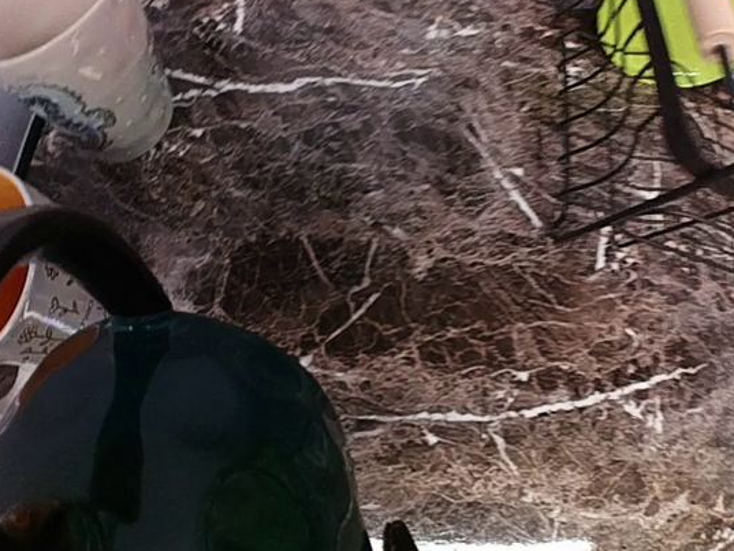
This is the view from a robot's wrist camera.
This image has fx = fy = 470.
I want to know how far the dark green mug at column 174, row 483 is from the camera. (Unit: m)
0.057 m

Would you say the point at column 498, row 499 sits under 0.4 m away from the camera?
yes

In this picture, how far from the camera is the point at column 592, row 505? (Unit: m)
0.275 m

Given the point at column 367, row 352 and the point at column 555, row 0, return the one farther from the camera.
the point at column 555, row 0

